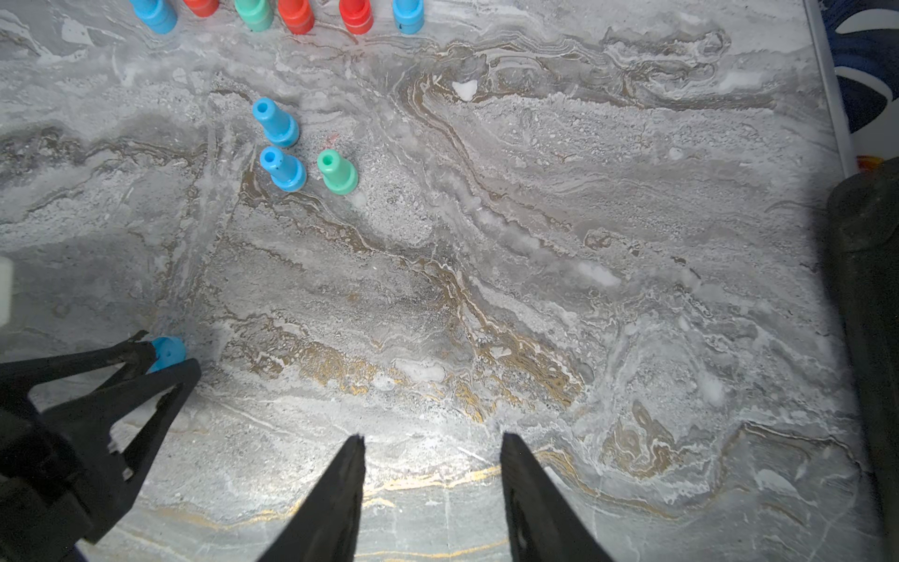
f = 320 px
### Is the blue cap at [285, 168] right of the gripper or left of it? Return JSON.
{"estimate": "left"}

### In this wrist-cam shot, should you move up or down to point straight at the blue cap at [285, 168]? Return JSON.
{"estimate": "up"}

### How far in the gripper's pointing direction does the blue cap at [285, 168] lie beyond the fingertips, in cm? Return JSON.
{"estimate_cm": 18.1}

